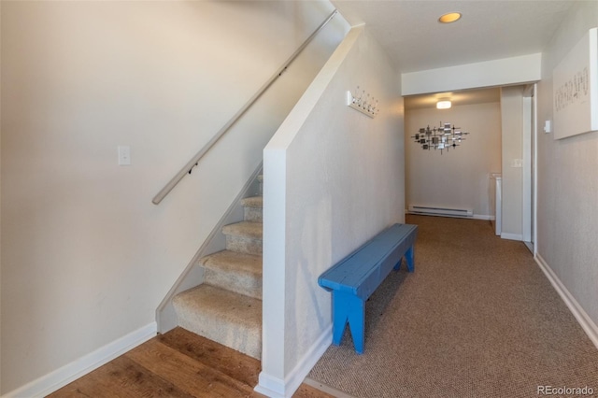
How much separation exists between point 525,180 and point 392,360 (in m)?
3.85

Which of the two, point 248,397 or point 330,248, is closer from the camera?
point 248,397

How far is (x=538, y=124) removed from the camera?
320cm

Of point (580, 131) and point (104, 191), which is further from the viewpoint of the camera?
point (580, 131)

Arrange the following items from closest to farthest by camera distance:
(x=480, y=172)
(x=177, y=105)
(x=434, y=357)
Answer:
(x=434, y=357), (x=177, y=105), (x=480, y=172)

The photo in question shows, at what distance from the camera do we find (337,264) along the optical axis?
1922mm

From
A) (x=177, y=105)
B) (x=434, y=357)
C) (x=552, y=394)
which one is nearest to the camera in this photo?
(x=552, y=394)

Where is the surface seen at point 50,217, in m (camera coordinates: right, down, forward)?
(-1.21, 0.09, 1.46)

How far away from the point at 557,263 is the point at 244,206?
9.14ft

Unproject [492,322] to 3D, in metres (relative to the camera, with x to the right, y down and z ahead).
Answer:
(1.33, 0.85, 2.06)

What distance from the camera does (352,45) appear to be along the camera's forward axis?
2.22 metres

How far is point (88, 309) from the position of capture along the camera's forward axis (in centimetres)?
161

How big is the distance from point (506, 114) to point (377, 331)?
4.02m

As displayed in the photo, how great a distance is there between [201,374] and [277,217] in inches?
37.5

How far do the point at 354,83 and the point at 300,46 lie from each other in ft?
4.94

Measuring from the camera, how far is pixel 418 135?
6793 millimetres

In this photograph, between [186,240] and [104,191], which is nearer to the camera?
[104,191]

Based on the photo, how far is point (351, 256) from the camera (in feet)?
6.89

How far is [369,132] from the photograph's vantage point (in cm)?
263

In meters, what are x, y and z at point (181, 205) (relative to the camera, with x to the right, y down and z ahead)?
(-0.82, 0.04, 2.09)

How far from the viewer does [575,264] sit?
7.19 ft

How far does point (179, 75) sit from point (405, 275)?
2648mm

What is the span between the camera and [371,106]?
2639mm
